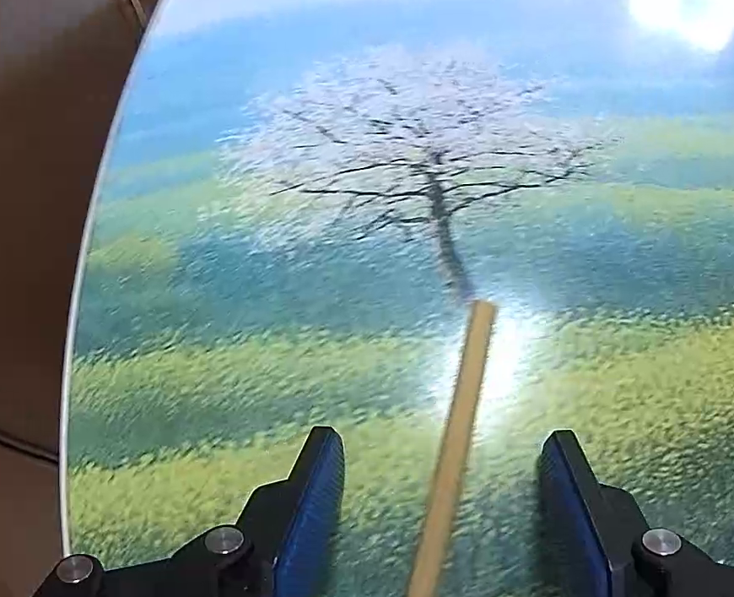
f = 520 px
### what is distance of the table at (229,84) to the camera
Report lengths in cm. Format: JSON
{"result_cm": 19.9}

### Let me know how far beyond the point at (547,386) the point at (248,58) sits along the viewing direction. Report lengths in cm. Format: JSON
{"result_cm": 7.6}

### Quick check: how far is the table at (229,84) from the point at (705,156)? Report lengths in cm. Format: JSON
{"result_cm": 19.0}

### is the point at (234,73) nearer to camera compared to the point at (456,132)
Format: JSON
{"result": false}

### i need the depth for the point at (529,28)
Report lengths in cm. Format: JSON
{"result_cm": 19.7}

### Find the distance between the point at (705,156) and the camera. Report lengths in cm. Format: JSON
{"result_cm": 15.7}

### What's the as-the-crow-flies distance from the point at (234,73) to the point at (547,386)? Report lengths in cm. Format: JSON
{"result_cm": 17.4}

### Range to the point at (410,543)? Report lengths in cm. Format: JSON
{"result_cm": 11.7}

